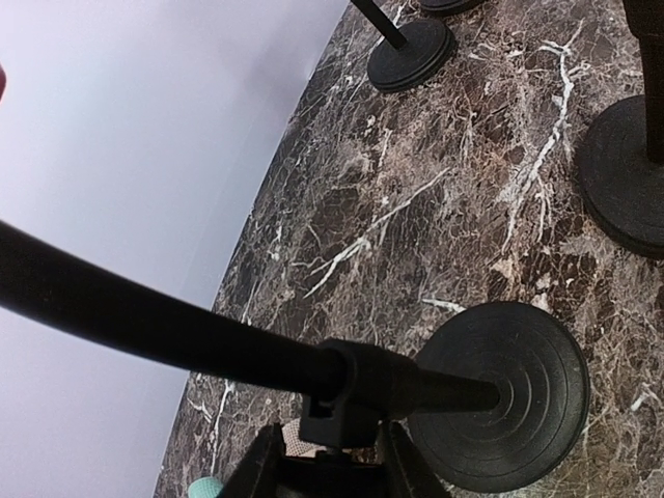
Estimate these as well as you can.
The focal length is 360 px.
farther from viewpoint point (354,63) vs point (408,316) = Point (354,63).
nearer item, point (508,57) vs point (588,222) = Point (588,222).
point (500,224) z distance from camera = 21.8 cm.
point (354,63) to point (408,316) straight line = 35.1 cm.
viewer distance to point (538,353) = 15.7 cm.
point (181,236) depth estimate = 44.1 cm.
